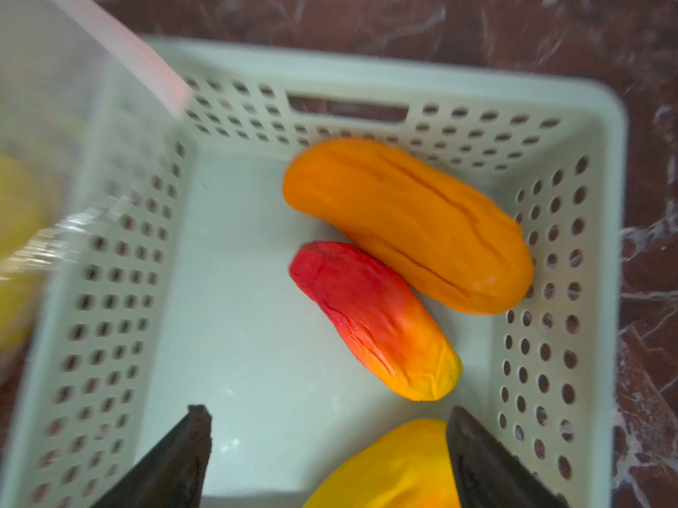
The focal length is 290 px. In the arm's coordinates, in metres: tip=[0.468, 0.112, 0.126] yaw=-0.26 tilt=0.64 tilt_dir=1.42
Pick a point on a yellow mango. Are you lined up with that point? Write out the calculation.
Yellow mango: at (399, 466)
Where the gripper would land if lowered straight down: (338, 361)
Offset right in the picture ≈ 0.033 m
Offset up in the picture ≈ -0.043 m
Picture right, in the arm's axes = (cos(yaw), sin(yaw)) = (cos(-0.26), sin(-0.26)) = (0.966, -0.257)
Picture up, in the arm's axes = (-sin(yaw), cos(yaw)) = (0.257, 0.966)
Move = offset right × picture right + offset up × picture up = 0.033 × (0.966, -0.257) + (-0.043) × (0.257, 0.966) = (0.021, -0.050) m
Goal = tip + move = (0.468, 0.112) + (0.021, -0.050) = (0.489, 0.062) m
Distance to move = √(0.021² + (-0.050)²) = 0.054 m
Lined up (within 0.02 m)? 0.054 ≥ 0.02, so no
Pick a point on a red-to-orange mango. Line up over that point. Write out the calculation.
Red-to-orange mango: at (372, 320)
Where the gripper would land if lowered straight down: (338, 361)
Offset right in the picture ≈ 0.020 m
Offset up in the picture ≈ 0.028 m
Picture right, in the arm's axes = (cos(yaw), sin(yaw)) = (cos(-0.26), sin(-0.26)) = (0.966, -0.257)
Picture up, in the arm's axes = (-sin(yaw), cos(yaw)) = (0.257, 0.966)
Move = offset right × picture right + offset up × picture up = 0.020 × (0.966, -0.257) + 0.028 × (0.257, 0.966) = (0.027, 0.022) m
Goal = tip + move = (0.468, 0.112) + (0.027, 0.022) = (0.495, 0.134) m
Distance to move = √(0.027² + 0.022²) = 0.035 m
Lined up before the move (within 0.02 m)? 0.035 ≥ 0.02, so no
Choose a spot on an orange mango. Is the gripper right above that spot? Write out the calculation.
Orange mango: at (408, 223)
Where the gripper would land if lowered straight down: (338, 361)
Offset right in the picture ≈ 0.040 m
Offset up in the picture ≈ 0.077 m
Picture right, in the arm's axes = (cos(yaw), sin(yaw)) = (cos(-0.26), sin(-0.26)) = (0.966, -0.257)
Picture up, in the arm's axes = (-sin(yaw), cos(yaw)) = (0.257, 0.966)
Move = offset right × picture right + offset up × picture up = 0.040 × (0.966, -0.257) + 0.077 × (0.257, 0.966) = (0.058, 0.064) m
Goal = tip + move = (0.468, 0.112) + (0.058, 0.064) = (0.526, 0.176) m
Distance to move = √(0.058² + 0.064²) = 0.086 m
Lined up (within 0.02 m)? 0.086 ≥ 0.02, so no
